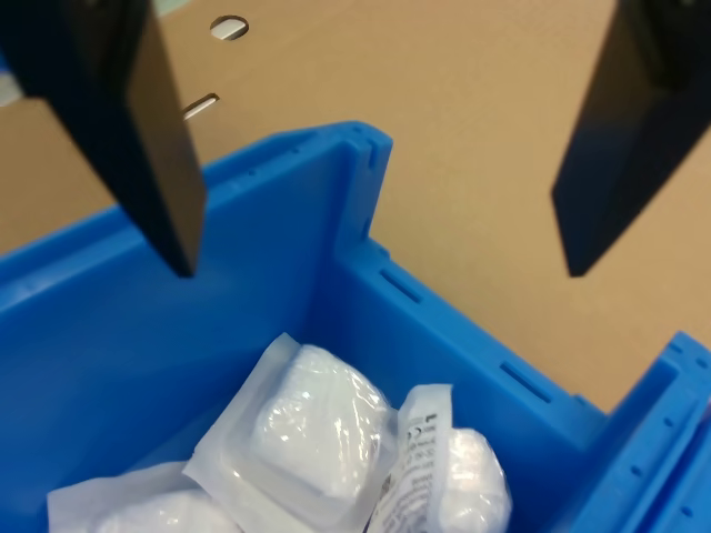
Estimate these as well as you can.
Locate an open blue bin with one point.
=> (133, 333)
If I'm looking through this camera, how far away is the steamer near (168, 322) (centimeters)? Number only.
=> Can't see any steamer
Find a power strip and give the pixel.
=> Power strip not visible
